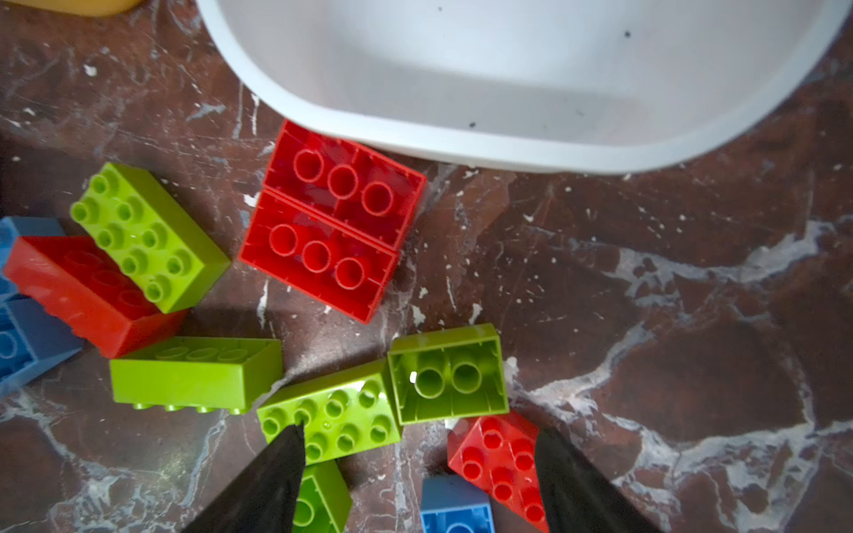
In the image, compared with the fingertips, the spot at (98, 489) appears lower.
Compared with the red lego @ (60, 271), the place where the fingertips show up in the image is lower.
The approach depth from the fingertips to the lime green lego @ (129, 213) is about 0.075 m.
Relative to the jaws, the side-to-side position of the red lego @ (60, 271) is 0.156 m to the left.
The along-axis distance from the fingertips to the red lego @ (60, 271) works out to 0.059 m.
